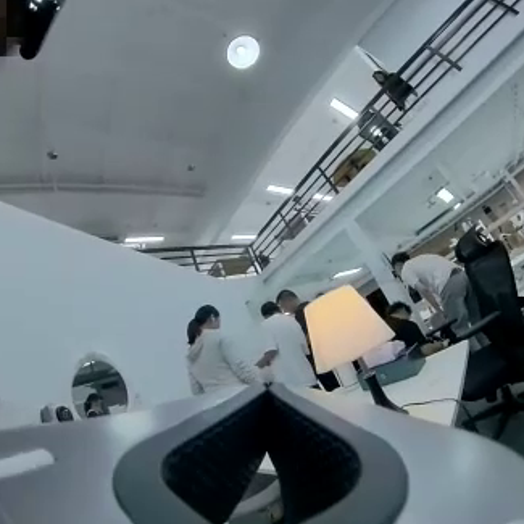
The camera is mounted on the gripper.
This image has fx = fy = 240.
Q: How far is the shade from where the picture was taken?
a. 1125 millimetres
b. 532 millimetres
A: b.
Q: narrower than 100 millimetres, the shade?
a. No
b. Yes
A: a.
